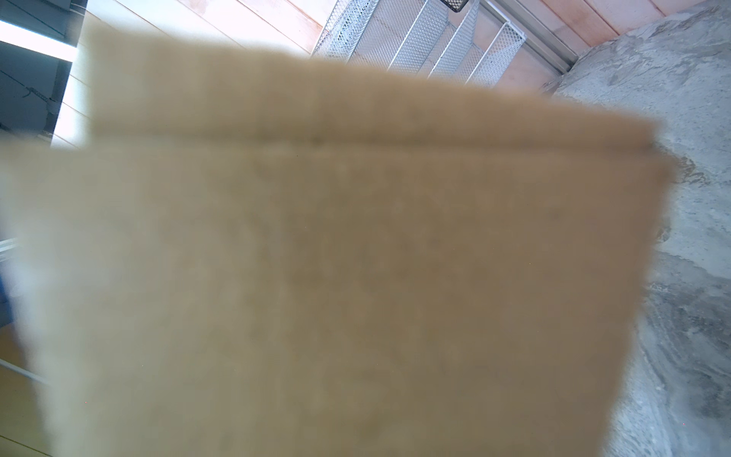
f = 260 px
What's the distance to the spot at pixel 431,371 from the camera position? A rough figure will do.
5 cm.

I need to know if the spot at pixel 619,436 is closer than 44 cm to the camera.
Yep.

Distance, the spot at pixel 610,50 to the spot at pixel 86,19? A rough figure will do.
103 cm.

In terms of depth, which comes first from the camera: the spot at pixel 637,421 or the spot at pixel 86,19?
The spot at pixel 637,421.

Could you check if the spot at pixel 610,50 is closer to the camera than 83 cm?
Yep.

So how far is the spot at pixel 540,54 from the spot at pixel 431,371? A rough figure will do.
73 cm.

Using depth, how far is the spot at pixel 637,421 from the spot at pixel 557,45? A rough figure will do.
62 cm.

